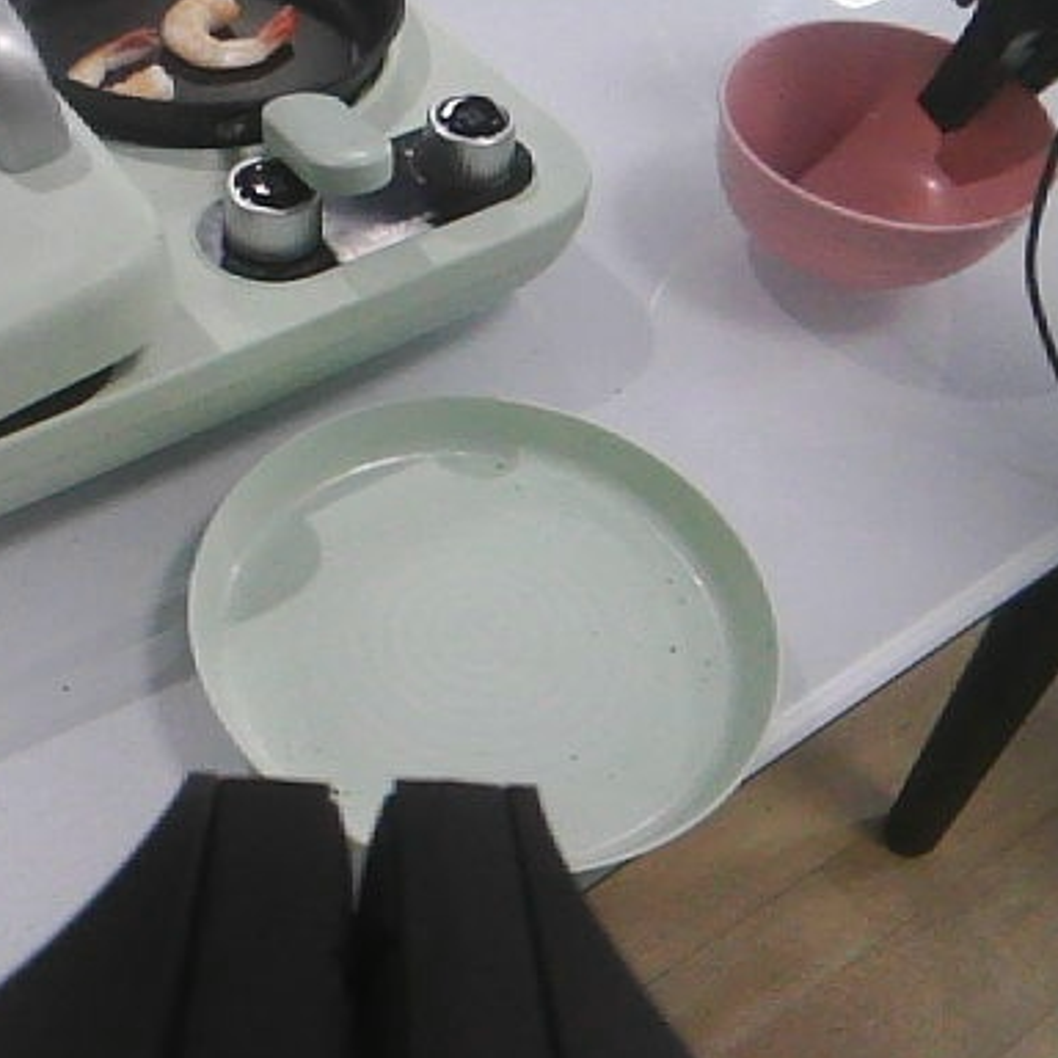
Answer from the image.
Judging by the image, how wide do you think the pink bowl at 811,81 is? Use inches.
~5.1 inches
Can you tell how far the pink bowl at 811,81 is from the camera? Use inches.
~22.2 inches
